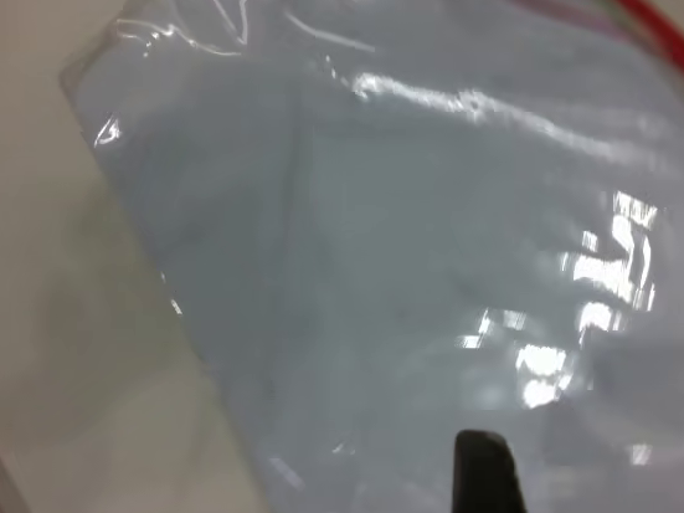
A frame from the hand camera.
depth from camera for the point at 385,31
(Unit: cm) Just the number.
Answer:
31.8
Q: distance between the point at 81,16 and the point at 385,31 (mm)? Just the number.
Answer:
154
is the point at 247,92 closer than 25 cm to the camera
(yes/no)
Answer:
no
